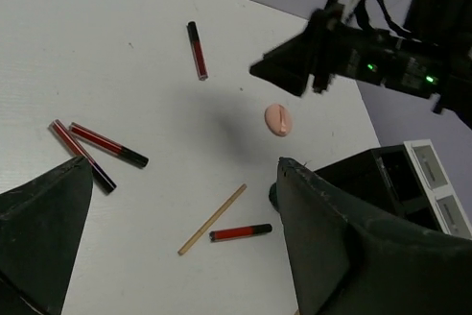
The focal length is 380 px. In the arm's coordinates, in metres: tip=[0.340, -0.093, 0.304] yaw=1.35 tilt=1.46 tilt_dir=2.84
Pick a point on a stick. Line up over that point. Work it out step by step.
Stick: pixel (229, 201)
Going straight down, the gripper lands at: (18, 272)
Gap right in the image: about 0.254 m
Gap up in the image: about 0.121 m
Image right, in the arm's axes = (cos(yaw), sin(yaw)) = (cos(1.35), sin(1.35)) = (0.219, 0.976)
Image up, in the arm's axes = (-sin(yaw), cos(yaw)) = (-0.976, 0.219)
Move = gap right * image right + gap up * image up = 0.254 * (0.219, 0.976) + 0.121 * (-0.976, 0.219) = (-0.062, 0.274) m
Goal = tip + move = (0.340, -0.093) + (-0.062, 0.274) = (0.278, 0.181) m
Distance to move = sqrt((-0.062)^2 + 0.274^2) = 0.281 m
Lined up before the move (within 0.02 m)? 0.281 >= 0.02, so no
